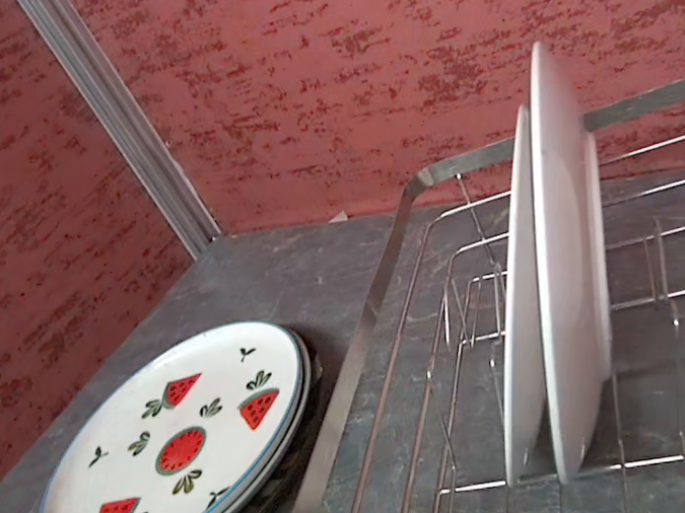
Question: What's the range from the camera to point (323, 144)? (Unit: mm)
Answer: About 741 mm.

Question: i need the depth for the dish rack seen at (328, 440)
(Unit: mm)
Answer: About 335 mm.

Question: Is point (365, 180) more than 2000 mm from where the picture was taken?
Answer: No.

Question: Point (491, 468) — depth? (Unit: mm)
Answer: About 409 mm.

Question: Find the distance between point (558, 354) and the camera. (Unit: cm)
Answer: About 25.2 cm.

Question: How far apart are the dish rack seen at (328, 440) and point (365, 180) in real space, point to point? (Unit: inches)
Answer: About 17.4 in.

